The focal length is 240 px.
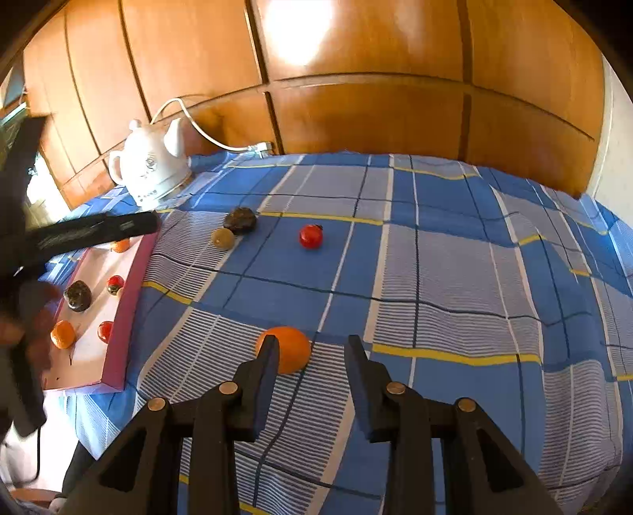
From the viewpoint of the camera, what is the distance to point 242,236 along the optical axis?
293mm

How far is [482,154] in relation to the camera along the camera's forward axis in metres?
0.352

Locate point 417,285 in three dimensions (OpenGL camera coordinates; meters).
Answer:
(0.097, -0.008, -0.209)

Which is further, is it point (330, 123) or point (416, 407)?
point (330, 123)

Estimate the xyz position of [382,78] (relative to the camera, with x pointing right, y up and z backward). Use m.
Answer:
(0.128, 0.355, -0.315)

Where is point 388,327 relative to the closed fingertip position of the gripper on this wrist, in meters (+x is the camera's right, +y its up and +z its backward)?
(0.060, -0.005, -0.056)

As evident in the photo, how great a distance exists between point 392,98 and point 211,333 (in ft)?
1.531

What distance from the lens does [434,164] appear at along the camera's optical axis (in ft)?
1.189

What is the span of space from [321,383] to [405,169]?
352 mm

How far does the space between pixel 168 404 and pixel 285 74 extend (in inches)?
20.47

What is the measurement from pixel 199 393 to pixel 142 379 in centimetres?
6.3

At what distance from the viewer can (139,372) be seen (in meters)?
0.173

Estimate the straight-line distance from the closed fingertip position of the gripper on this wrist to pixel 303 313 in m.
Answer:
0.079

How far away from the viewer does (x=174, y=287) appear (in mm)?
245

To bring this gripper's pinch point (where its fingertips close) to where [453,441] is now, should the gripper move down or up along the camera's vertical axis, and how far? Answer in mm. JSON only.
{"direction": "down", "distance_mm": 17}

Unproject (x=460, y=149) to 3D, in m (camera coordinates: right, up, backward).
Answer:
(0.295, 0.250, -0.367)

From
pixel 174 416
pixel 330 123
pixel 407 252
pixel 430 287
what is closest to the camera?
pixel 174 416

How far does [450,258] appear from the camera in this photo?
0.737 ft

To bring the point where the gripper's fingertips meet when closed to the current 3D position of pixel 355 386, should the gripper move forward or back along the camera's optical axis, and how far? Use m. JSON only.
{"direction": "back", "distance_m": 0.038}

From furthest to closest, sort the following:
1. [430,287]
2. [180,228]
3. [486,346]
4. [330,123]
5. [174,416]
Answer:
[330,123] → [180,228] → [430,287] → [486,346] → [174,416]

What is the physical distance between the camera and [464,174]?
0.323m

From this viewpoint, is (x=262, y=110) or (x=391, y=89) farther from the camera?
(x=262, y=110)

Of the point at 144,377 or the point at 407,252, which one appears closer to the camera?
the point at 144,377

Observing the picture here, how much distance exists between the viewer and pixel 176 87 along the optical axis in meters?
0.386

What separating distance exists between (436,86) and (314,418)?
51.0 centimetres

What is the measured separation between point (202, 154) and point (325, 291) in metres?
0.552

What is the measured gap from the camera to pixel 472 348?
0.512 ft
